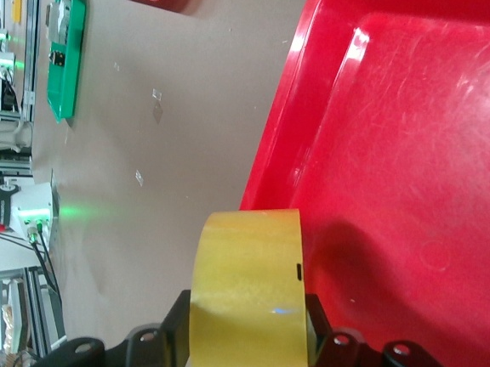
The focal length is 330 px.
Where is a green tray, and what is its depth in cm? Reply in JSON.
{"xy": [65, 111], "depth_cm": 87.0}
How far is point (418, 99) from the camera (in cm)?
18.1
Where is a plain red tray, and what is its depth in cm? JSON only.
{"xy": [403, 139], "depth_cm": 18.7}
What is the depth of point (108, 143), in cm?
62.4
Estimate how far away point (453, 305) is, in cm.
16.6
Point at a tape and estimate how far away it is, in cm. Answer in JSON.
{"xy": [248, 309], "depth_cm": 14.1}
